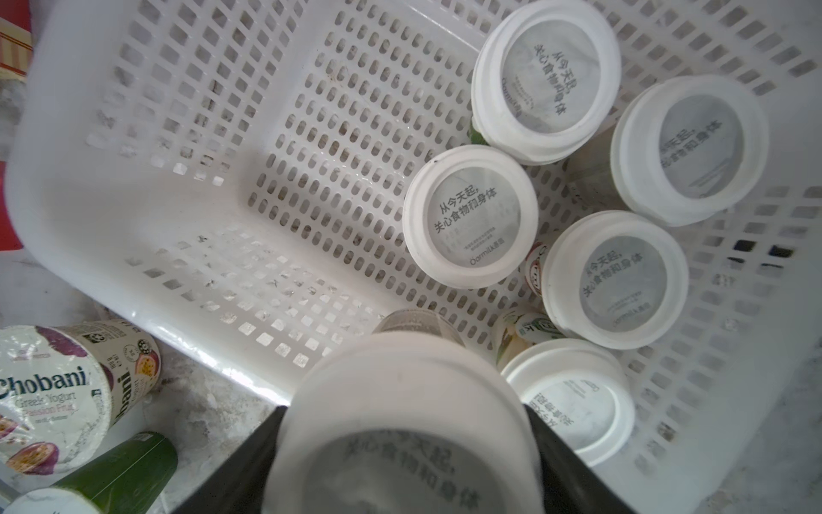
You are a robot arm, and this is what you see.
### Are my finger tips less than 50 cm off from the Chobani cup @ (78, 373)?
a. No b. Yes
b

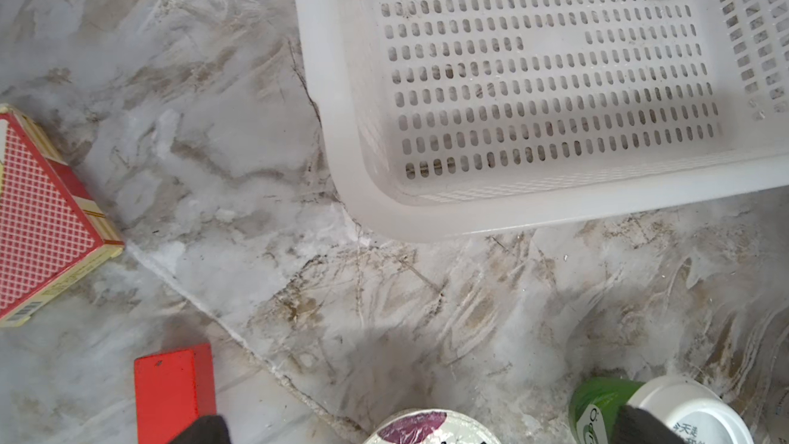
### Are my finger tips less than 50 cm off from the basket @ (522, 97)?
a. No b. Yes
b

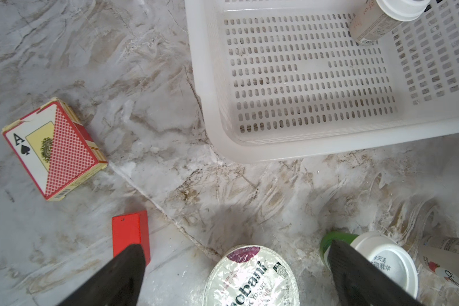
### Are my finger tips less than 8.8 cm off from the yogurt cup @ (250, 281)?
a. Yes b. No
b

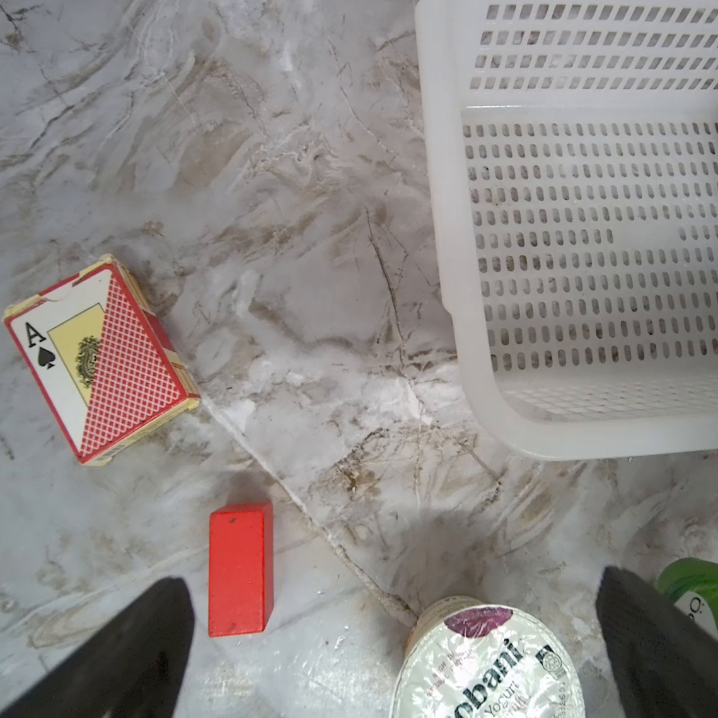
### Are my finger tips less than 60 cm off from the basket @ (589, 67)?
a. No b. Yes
b

